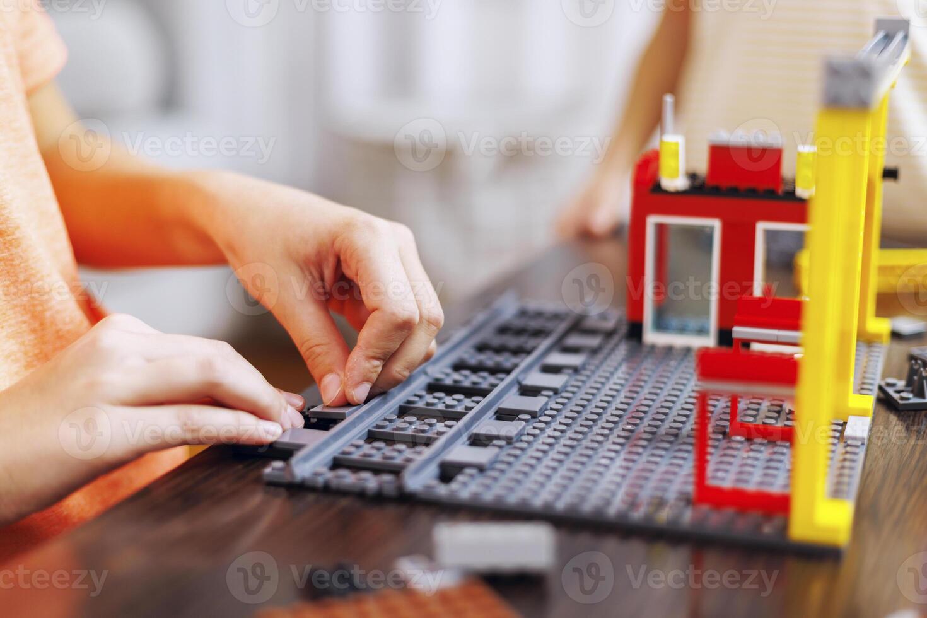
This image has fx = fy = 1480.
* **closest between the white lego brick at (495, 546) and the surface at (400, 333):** the white lego brick at (495, 546)
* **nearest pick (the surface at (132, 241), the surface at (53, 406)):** the surface at (53, 406)
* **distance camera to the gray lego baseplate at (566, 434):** 46.6 cm
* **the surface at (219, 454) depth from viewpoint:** 46.7 cm
